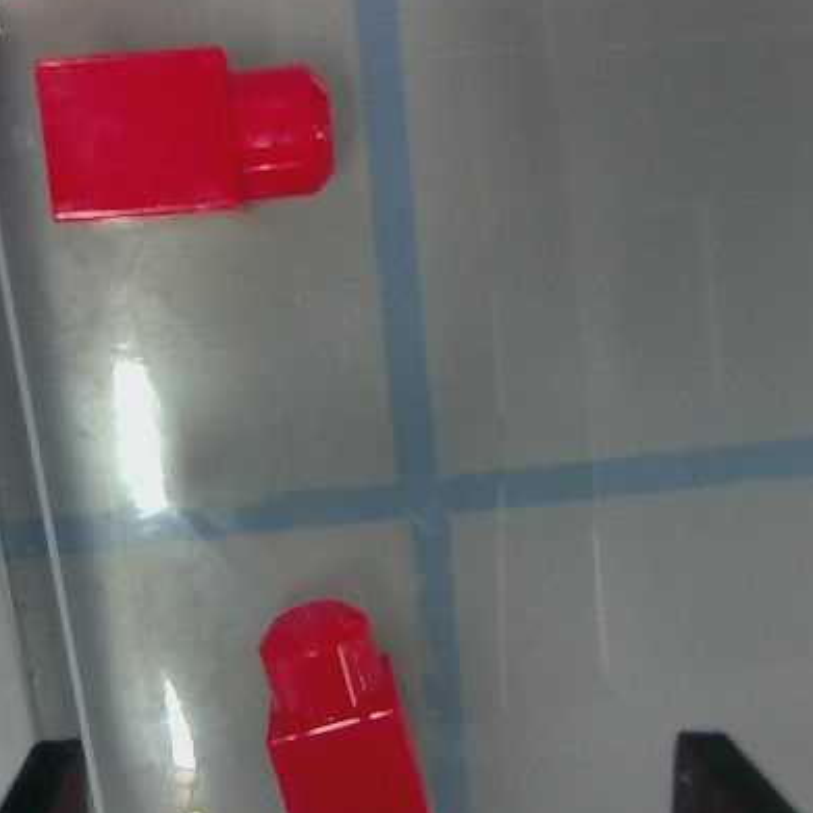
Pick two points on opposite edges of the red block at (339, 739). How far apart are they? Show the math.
Physical size ~ 3.1 cm
Edges: (270, 759), (407, 721)
Apparent size = sqrt((407 - 270)**2 + (759 - 721)**2) = 142 px
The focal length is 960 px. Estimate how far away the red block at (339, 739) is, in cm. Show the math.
Depth = focal length * physical size / apparent size = 960 * 3.1 / 142 = 21.0 cm
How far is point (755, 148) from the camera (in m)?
0.23
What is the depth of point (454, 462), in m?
0.24
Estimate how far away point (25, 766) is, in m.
0.14
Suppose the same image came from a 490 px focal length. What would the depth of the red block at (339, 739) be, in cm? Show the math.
Depth = focal length * physical size / apparent size = 490 * 3.1 / 142 = 10.7 cm
